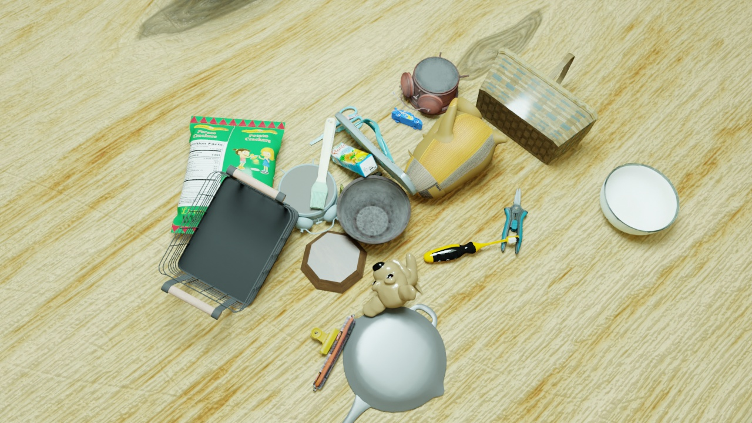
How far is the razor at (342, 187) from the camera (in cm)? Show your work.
Edge pixels: (338, 189), (381, 171)
Real span parallel to the image plane ~ 9.7 cm
Span in the image = sqrt((381 - 338)**2 + (189 - 171)**2) = 47 px
Focal length ~ 540 px
Distance from the camera = focal length * real span / span in the image = 540 * 9.7 / 47 = 111.4 cm
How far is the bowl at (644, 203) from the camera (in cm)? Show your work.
Edge pixels: (600, 199), (678, 199)
Real span parallel to the image plane ~ 16.2 cm
Span in the image = 678 - 600 = 78 px
Distance from the camera = focal length * real span / span in the image = 540 * 16.2 / 78 = 112.2 cm
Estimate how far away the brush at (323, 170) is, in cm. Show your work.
Edge pixels: (330, 117), (316, 209)
Real span parallel to the image plane ~ 19.1 cm
Span in the image = sqrt((330 - 316)**2 + (209 - 117)**2) = 93 px
Distance from the camera = focal length * real span / span in the image = 540 * 19.1 / 93 = 110.9 cm
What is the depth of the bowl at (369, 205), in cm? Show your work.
Edge pixels: (336, 209), (411, 209)
Real span parallel to the image plane ~ 14.9 cm
Span in the image = 411 - 336 = 75 px
Distance from the camera = focal length * real span / span in the image = 540 * 14.9 / 75 = 107.3 cm
